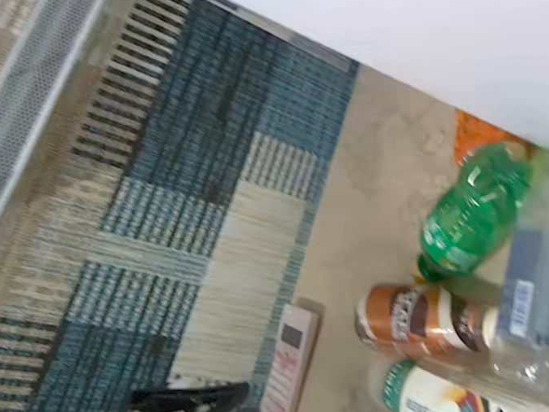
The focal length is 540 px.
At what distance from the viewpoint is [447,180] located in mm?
553

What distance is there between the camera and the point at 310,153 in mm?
898

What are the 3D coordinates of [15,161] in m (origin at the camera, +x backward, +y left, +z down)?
(-0.706, 0.256, -0.052)

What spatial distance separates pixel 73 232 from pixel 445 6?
2.146 feet

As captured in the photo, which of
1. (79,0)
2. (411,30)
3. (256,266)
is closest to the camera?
(411,30)

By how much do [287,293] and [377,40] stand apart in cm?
60.0

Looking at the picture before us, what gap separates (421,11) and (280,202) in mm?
640

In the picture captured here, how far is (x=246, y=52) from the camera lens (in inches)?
33.75

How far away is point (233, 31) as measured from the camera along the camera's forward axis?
84.8 centimetres

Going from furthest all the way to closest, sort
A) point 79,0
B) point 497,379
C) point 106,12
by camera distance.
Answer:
point 106,12 > point 79,0 > point 497,379

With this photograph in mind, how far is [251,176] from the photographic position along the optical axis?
0.870 meters

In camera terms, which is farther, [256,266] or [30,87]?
[256,266]

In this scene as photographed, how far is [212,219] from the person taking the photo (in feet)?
2.813

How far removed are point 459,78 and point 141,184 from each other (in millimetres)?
574

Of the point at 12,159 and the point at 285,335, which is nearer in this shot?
the point at 12,159

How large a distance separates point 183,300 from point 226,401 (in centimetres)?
44.9

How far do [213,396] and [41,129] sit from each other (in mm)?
408

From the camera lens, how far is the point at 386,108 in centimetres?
71.9

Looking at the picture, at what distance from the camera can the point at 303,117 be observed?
2.918 ft

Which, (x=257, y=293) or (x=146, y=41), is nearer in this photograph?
(x=146, y=41)

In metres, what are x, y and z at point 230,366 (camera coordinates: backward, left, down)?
(-0.880, 0.048, 0.206)

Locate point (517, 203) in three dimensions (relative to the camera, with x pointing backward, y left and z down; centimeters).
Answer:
(-38.5, -17.9, 0.2)

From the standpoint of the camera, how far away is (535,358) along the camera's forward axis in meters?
0.332
